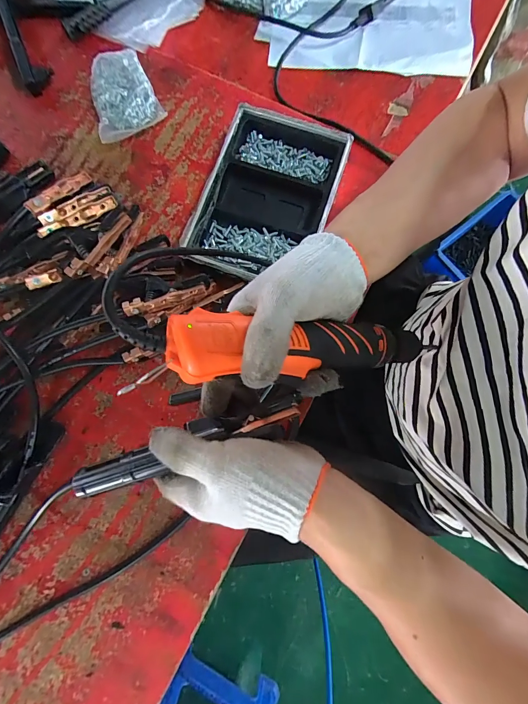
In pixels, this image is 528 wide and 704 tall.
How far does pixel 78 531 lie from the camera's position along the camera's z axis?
14.76 inches

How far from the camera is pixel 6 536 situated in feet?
1.23

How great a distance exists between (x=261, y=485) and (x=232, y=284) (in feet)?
0.85

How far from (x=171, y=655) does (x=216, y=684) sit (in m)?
0.78

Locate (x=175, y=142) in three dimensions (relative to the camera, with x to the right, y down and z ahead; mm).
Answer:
(-124, -292, 459)

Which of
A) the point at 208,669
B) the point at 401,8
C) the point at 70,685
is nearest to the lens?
the point at 70,685

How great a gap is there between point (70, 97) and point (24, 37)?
0.10 metres

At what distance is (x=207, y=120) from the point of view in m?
0.47

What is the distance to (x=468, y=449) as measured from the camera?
0.959 feet

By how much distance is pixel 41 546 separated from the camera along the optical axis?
373 mm

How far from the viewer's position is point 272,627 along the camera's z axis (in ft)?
3.55

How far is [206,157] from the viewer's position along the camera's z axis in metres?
0.46

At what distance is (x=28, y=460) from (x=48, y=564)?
0.397ft

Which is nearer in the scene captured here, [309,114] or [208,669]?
[309,114]

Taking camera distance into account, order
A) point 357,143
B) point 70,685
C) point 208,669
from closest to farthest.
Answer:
1. point 70,685
2. point 357,143
3. point 208,669

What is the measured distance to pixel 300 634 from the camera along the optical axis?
1.08m

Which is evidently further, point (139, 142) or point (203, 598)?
point (139, 142)

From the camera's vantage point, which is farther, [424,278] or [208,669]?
[208,669]

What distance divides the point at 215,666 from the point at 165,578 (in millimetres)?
900

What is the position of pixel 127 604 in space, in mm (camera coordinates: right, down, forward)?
(-150, 278, 362)

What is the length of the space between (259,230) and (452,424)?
31.0cm

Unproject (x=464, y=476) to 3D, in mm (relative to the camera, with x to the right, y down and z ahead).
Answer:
(177, 110, 289)

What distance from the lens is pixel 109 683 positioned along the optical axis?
34.8 cm
